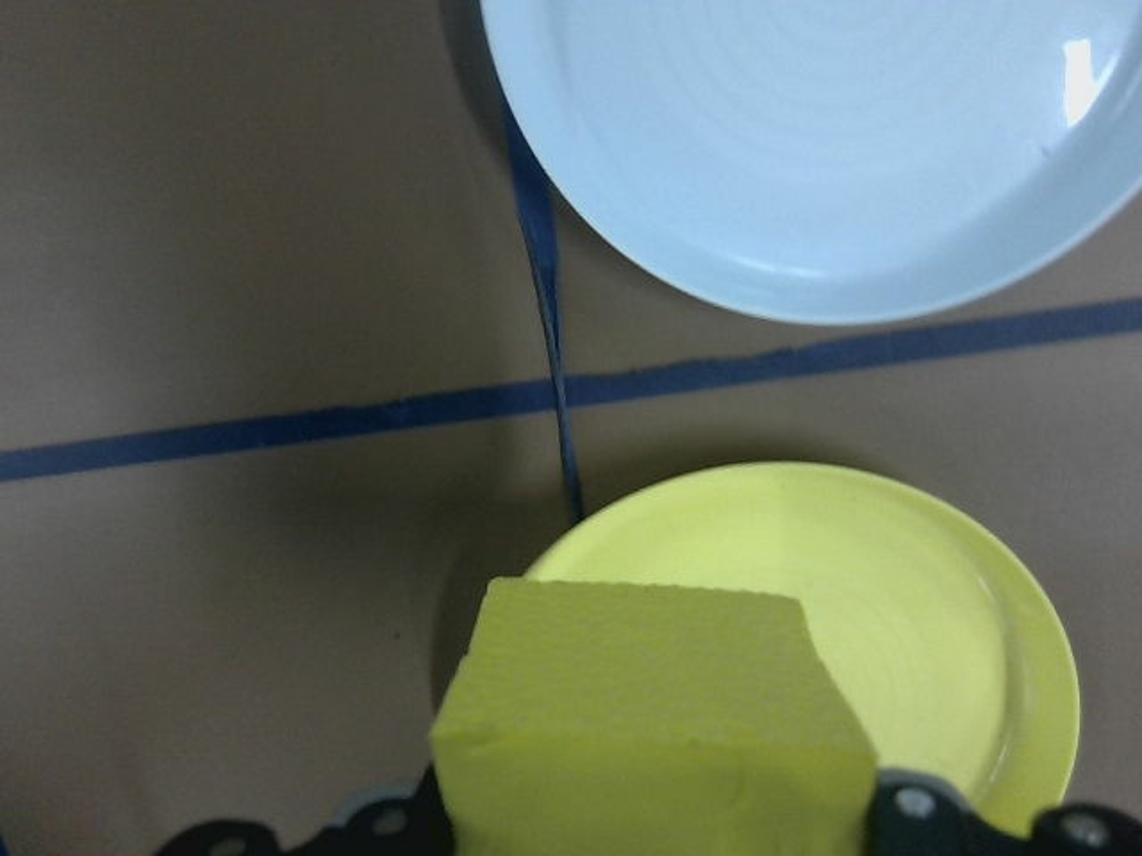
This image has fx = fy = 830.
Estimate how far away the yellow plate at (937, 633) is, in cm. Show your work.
Actual span ≈ 15.6 cm
Opposite edges: (644, 489), (1077, 723)
Apparent span = √((1077 − 644)² + (723 − 489)²) = 492 px
Distance = focal length × actual span ÷ apparent span = 830 × 15.6 ÷ 492 = 26.3 cm
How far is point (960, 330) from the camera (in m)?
0.243
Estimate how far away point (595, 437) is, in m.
0.258
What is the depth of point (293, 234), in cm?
24.6
